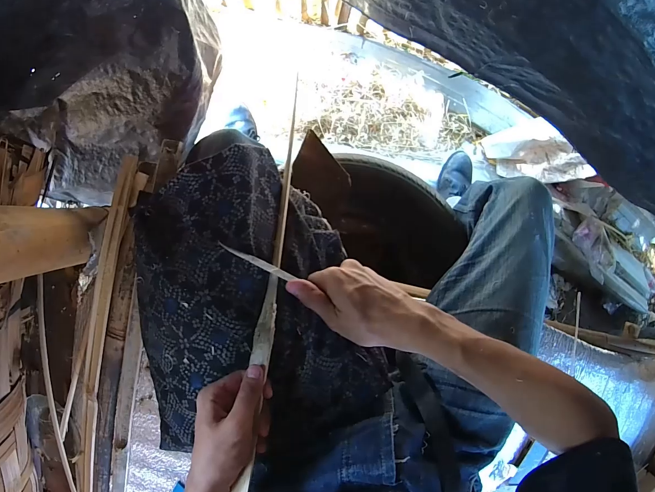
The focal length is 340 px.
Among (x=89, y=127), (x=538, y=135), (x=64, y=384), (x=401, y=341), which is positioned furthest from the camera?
(x=538, y=135)

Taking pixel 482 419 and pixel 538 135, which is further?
pixel 538 135

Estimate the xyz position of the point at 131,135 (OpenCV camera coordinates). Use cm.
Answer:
(-37.0, -22.3, 55.5)

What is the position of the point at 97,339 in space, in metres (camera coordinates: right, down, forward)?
(-0.329, 0.138, 0.396)

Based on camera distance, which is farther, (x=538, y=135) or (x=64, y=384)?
(x=538, y=135)

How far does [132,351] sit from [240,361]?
226 mm

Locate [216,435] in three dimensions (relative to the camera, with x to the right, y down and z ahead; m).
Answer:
(-0.085, 0.158, 0.238)

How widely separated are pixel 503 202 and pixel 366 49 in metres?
0.772

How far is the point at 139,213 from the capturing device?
34.1cm

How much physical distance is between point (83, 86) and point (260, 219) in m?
0.457

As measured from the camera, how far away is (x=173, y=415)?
0.308 m

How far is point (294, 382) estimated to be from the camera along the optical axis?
30.6 centimetres

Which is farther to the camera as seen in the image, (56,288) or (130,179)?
(56,288)

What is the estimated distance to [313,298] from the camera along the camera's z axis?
1.049 ft

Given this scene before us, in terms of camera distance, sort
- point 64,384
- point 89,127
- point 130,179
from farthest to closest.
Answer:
point 89,127 → point 64,384 → point 130,179

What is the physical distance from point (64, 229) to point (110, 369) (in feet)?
0.786

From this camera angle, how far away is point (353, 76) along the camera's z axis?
0.988 meters

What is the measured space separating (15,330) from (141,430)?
0.259 meters

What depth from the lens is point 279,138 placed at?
3.068ft

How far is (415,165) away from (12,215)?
1012 millimetres

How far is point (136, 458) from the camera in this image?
16.69 inches

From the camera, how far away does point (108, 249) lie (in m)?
0.387

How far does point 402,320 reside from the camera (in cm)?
29.9
